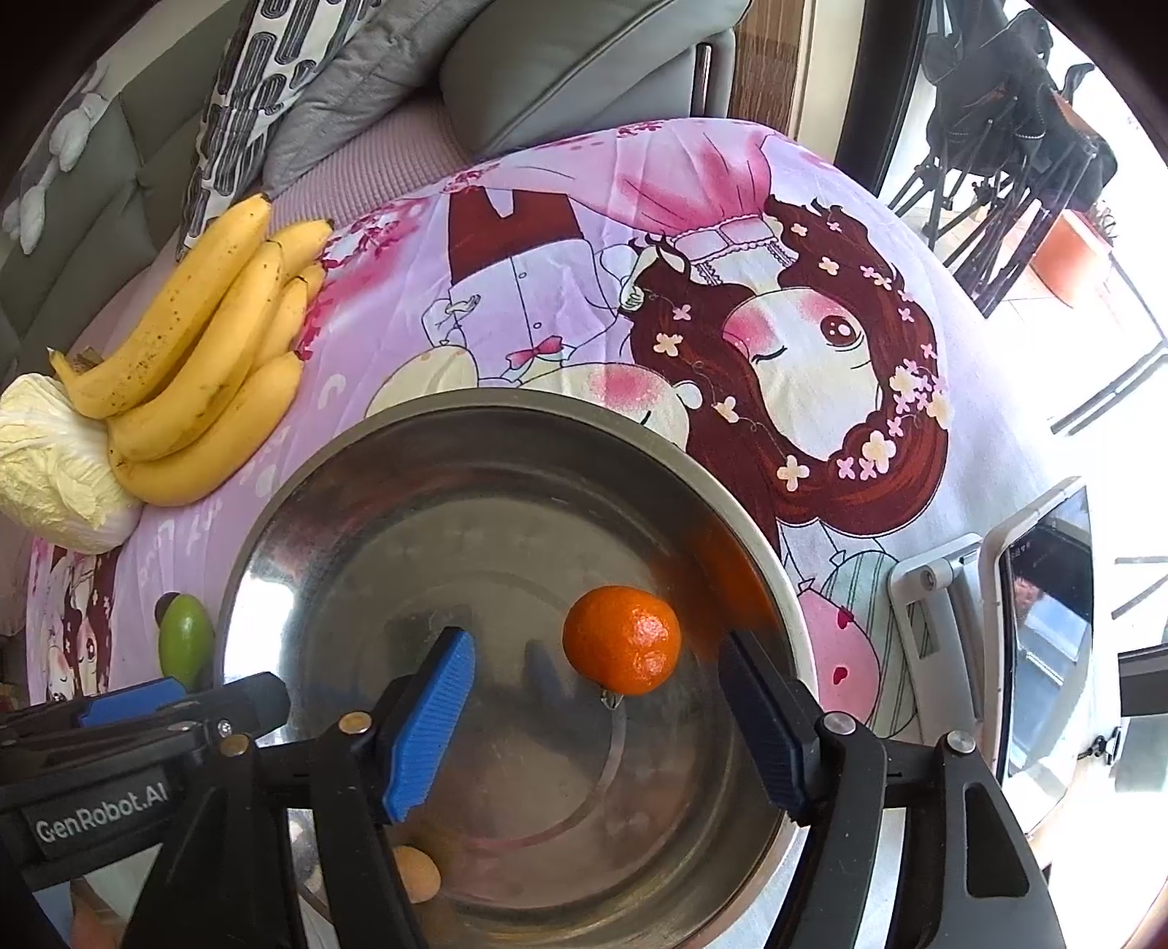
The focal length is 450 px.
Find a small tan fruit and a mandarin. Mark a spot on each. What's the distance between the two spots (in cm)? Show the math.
Small tan fruit: at (415, 872), depth: about 12.9 cm
Mandarin: at (621, 639), depth: about 12.6 cm
Difference across the image: about 13.6 cm
Depth difference = 12.9 - 12.6 = 0.3 cm
Distance = sqrt(difference across the image^2 + depth difference^2) = sqrt(13.6^2 + 0.3^2) = 13.6 cm
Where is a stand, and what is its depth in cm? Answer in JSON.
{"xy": [944, 651], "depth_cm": 13.2}
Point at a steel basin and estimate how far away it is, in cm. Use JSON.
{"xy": [306, 497], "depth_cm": 15.9}
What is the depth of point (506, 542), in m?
0.172
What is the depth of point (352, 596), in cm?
17.3
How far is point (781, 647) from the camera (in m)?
0.123
